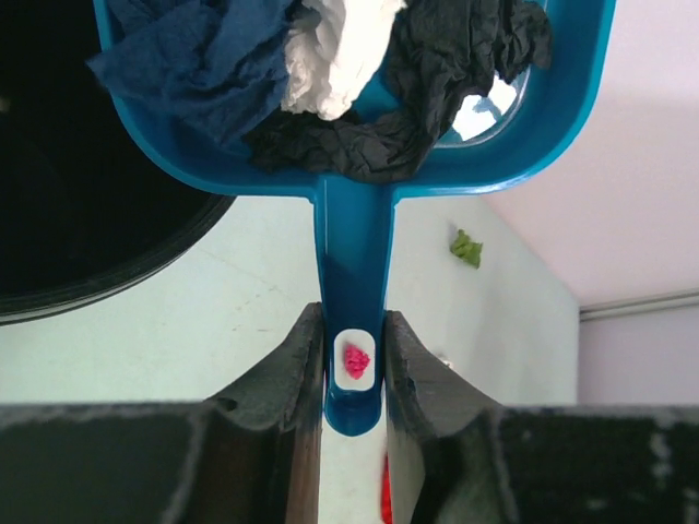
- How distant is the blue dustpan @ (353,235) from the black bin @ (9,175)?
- Looks like 14.2 inches.
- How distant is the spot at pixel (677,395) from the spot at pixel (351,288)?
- Looks like 39.3 inches.
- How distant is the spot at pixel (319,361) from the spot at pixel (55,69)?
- Looks like 12.5 inches.
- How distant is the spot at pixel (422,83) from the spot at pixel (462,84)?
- Looks like 0.4 inches.
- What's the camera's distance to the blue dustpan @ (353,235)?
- It's roughly 4.9 inches from the lens.
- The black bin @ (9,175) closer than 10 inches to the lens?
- no
